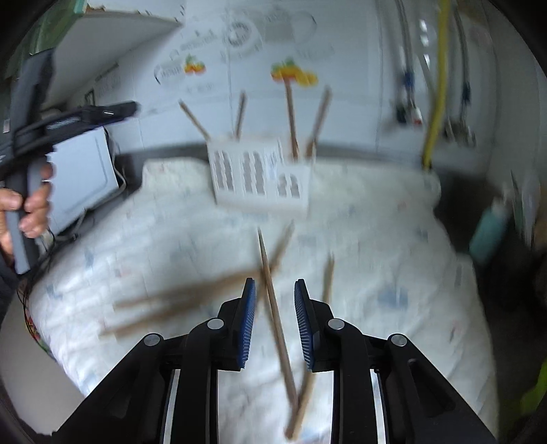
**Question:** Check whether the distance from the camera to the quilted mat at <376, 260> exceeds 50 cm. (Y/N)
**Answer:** N.

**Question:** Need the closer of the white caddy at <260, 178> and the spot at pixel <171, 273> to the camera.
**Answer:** spot at pixel <171, 273>

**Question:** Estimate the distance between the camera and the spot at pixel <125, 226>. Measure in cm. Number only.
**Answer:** 37.7

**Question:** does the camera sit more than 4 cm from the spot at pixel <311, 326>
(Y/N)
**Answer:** Y.

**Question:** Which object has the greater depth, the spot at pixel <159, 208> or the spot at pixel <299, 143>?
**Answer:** spot at pixel <159, 208>

